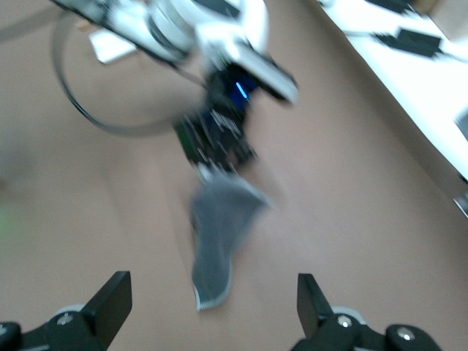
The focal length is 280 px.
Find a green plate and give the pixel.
No green plate in view
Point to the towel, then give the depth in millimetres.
(218, 235), 519 millimeters
